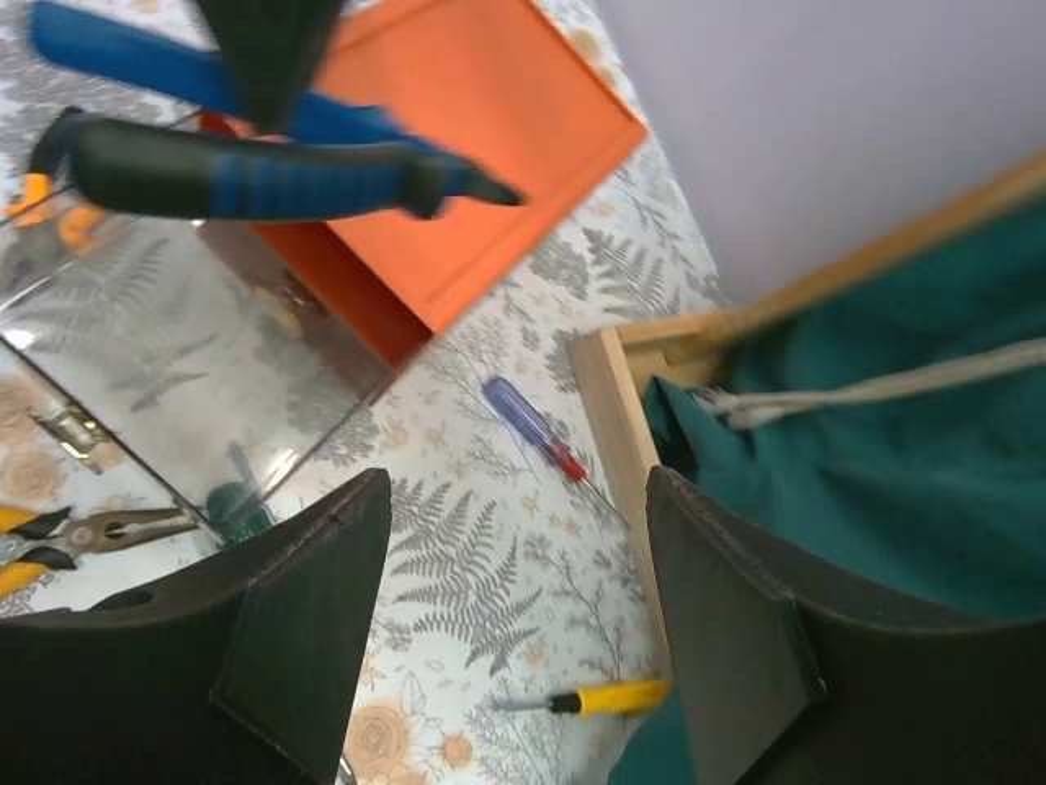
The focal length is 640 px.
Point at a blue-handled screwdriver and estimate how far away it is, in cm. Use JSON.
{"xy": [507, 399], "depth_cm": 48.9}
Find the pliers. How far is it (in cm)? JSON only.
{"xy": [118, 530], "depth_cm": 36.5}
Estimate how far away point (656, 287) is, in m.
0.608
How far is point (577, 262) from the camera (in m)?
0.573
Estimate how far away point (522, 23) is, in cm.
41.6
